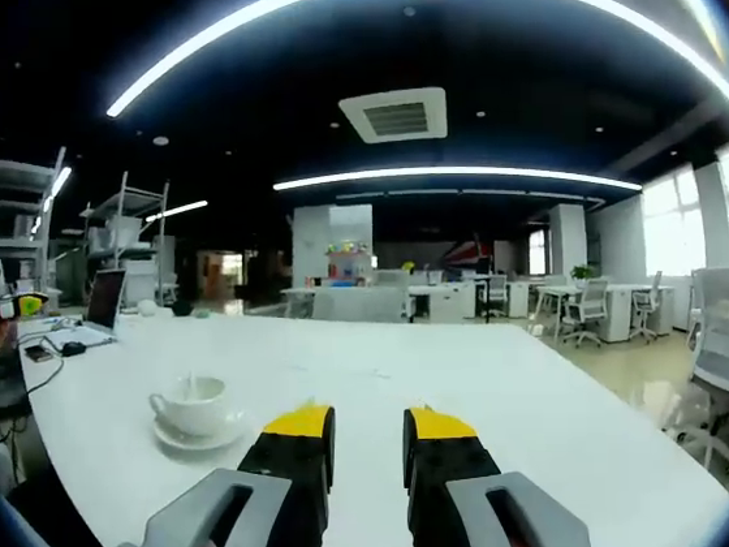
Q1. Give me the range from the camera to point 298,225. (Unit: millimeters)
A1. The depth is 5764 millimeters.

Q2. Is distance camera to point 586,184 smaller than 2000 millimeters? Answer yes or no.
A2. No

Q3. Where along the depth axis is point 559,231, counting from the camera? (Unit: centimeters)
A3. That's 480.8 centimeters.

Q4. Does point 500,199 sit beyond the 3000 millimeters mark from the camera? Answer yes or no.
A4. Yes

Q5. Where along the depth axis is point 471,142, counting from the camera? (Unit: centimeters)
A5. Approximately 303.9 centimeters.

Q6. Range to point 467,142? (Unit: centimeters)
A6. It's about 303.9 centimeters away.

